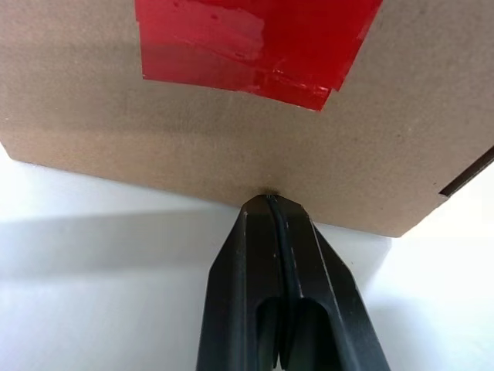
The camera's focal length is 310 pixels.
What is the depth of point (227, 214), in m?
0.10
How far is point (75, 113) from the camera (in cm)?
8.0
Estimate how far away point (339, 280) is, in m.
0.06
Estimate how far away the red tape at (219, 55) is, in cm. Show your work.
Actual size ~ 4.4 cm
Edges: (141, 55), (356, 55)
Size in pixels = 356 - 141 = 215 px
Depth = focal length * actual size / size in pixels = 310 * 4.4 / 215 = 6.3 cm
